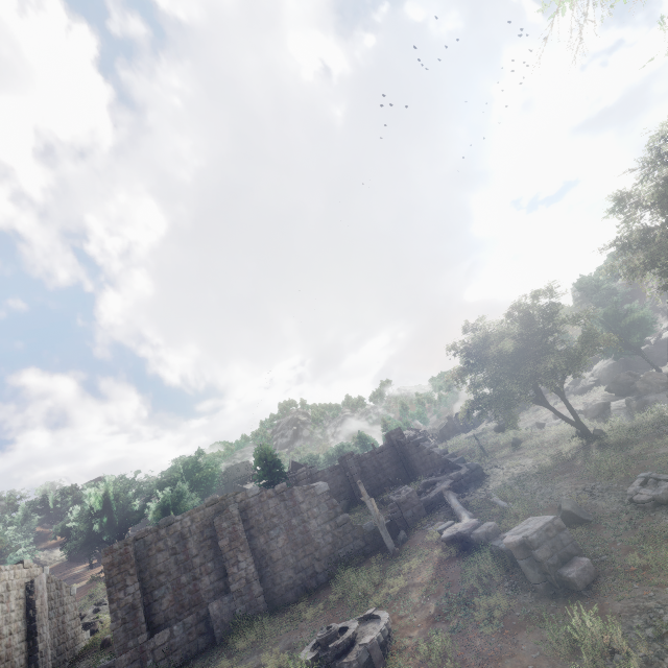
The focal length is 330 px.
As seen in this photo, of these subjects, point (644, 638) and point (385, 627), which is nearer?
point (644, 638)

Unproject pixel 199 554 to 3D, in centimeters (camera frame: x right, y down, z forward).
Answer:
(-670, 1103, 1669)

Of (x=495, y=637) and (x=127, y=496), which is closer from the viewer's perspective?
(x=495, y=637)

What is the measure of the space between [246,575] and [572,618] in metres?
14.0

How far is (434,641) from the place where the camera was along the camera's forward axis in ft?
28.9

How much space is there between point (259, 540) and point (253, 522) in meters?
0.90

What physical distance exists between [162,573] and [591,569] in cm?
1760

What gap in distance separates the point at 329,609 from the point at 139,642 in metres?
8.57

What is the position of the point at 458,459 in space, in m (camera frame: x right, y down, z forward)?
(8.19, 8.25, 21.92)

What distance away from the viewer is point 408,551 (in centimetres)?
1548

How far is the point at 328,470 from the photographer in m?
28.3

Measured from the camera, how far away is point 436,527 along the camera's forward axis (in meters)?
16.1

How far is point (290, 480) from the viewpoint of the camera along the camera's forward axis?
68562 millimetres

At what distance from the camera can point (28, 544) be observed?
59.3 m

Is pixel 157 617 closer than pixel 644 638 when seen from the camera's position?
No

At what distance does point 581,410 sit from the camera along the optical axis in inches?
2008

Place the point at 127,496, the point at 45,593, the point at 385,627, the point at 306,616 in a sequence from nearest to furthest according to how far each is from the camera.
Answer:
the point at 385,627, the point at 306,616, the point at 45,593, the point at 127,496

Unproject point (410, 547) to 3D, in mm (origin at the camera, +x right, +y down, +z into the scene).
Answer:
(3636, 10115, 15828)

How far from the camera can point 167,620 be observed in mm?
15359

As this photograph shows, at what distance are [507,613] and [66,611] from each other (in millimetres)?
26677

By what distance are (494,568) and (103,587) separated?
4511 centimetres

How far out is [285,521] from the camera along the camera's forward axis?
17906 millimetres

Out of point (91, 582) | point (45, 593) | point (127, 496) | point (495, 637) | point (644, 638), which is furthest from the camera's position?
point (127, 496)
